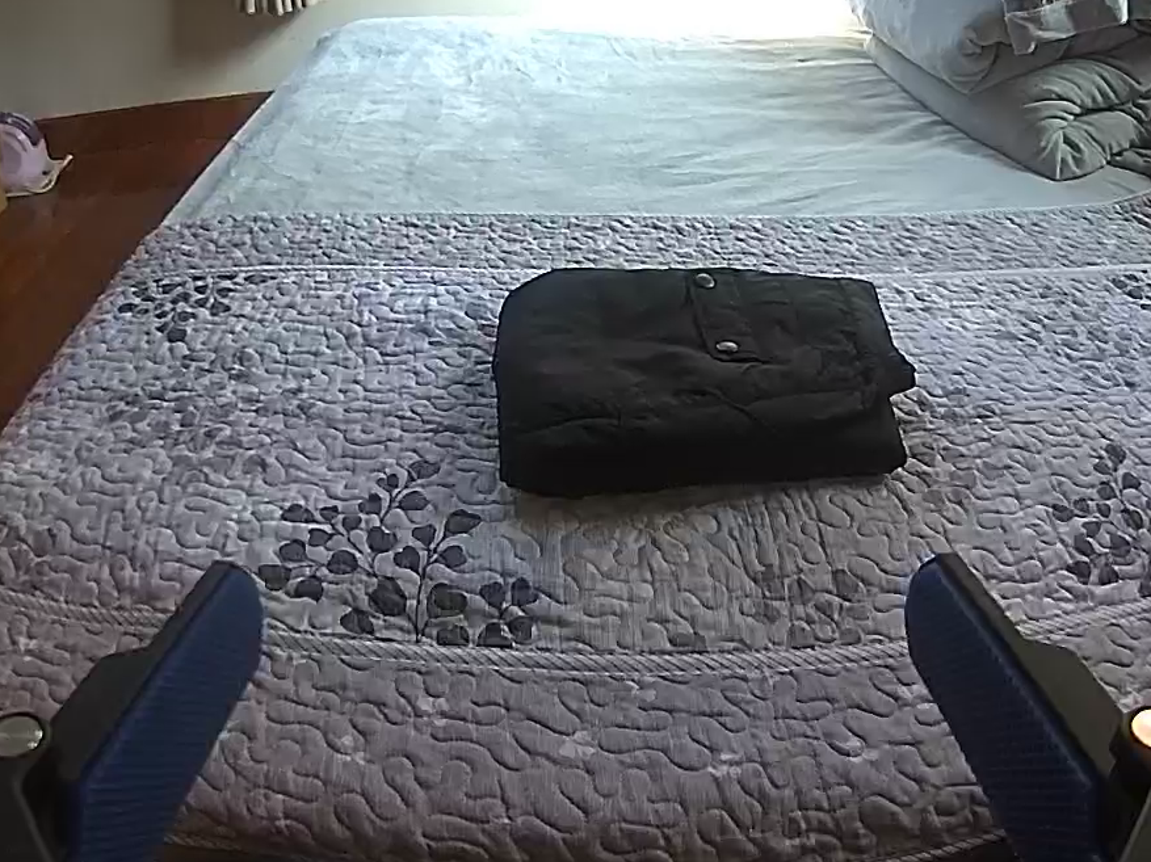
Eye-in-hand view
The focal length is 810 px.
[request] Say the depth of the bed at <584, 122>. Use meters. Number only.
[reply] 1.276
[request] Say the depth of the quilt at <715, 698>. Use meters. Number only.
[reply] 0.462
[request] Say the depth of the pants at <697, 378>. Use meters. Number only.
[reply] 0.606
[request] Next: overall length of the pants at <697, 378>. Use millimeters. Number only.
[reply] 339
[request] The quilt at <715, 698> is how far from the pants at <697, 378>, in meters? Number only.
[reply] 0.241
